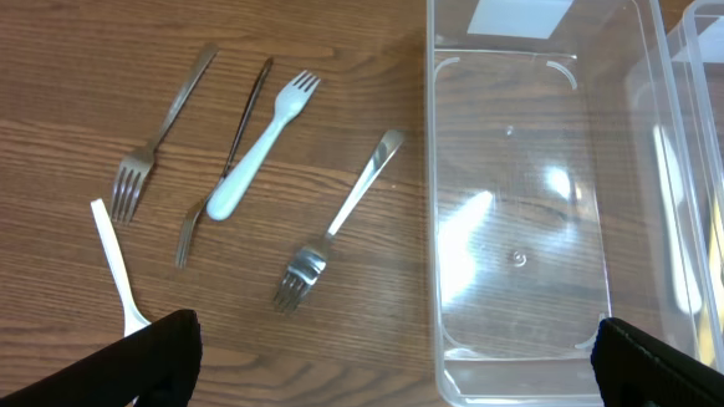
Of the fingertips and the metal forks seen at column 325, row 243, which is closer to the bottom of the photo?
the fingertips

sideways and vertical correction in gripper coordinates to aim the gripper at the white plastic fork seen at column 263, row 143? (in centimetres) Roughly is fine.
12 cm to the left / 5 cm down

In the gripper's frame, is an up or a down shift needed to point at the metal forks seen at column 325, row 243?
down

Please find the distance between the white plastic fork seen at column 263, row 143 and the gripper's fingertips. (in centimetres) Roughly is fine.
30 cm

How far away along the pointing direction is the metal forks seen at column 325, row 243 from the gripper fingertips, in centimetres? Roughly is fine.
22 cm

